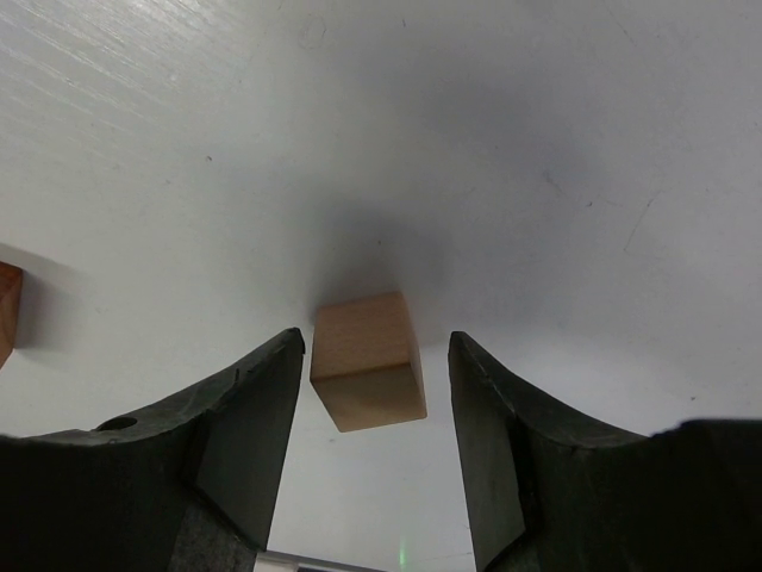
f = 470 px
Do you know how far the fingertips are from the plain tan cube at (x=366, y=380)? -> 1.7 cm
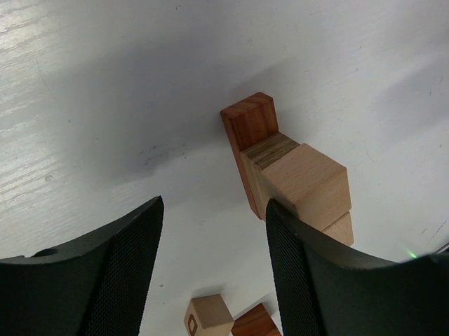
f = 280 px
Do you know how far the fingertips are from the tan cube at (x=208, y=318)? -> 13.0 cm
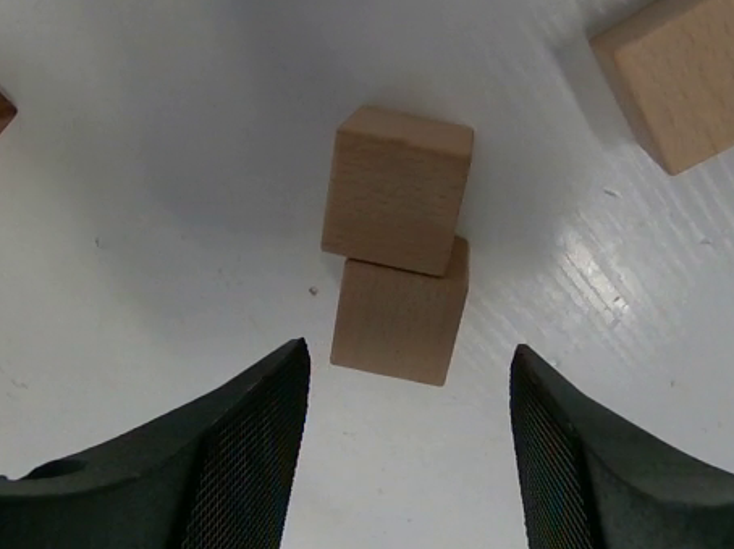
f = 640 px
Do you know how far the fingertips are from the tan wooden block at (x=398, y=178)? -> 4.2 cm
